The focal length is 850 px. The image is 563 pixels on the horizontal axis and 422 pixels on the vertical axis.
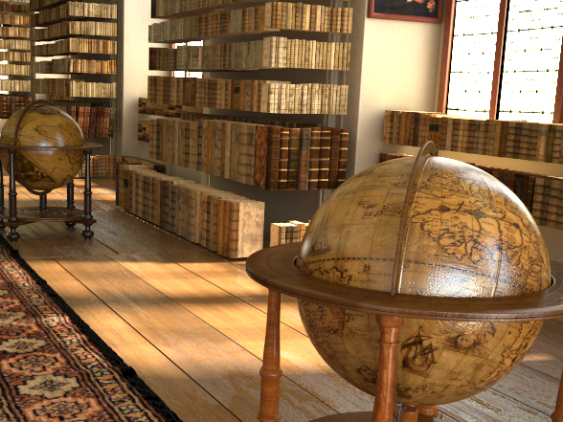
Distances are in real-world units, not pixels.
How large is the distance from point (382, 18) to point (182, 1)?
2.73 m

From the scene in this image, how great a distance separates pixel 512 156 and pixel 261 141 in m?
2.36

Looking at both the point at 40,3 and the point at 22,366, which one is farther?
the point at 40,3

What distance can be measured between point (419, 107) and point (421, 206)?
613cm

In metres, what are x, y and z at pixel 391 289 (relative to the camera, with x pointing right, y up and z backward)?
(0.34, -0.25, -2.67)

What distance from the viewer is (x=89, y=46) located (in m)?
15.0

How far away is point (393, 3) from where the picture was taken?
27.7 ft

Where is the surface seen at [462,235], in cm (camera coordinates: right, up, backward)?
(58, -8, -274)

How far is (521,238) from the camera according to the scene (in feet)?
9.29

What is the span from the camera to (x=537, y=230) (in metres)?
2.96

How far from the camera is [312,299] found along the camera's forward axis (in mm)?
2660

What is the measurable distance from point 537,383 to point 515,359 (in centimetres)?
223

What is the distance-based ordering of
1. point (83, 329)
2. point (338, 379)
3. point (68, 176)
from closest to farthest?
point (338, 379) < point (83, 329) < point (68, 176)

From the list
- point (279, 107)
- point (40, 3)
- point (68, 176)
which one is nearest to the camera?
point (279, 107)

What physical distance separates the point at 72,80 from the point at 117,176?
4.59 meters

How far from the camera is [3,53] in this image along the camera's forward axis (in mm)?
21773

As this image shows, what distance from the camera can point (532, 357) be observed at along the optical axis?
17.9 ft

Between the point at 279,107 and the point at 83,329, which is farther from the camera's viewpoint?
the point at 279,107

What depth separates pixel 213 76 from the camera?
11.4 metres

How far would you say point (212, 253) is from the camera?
27.9ft

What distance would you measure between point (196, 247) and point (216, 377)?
410cm

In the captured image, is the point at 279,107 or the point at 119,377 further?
the point at 279,107

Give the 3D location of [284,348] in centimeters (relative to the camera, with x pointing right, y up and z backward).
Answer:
(2, -88, -539)
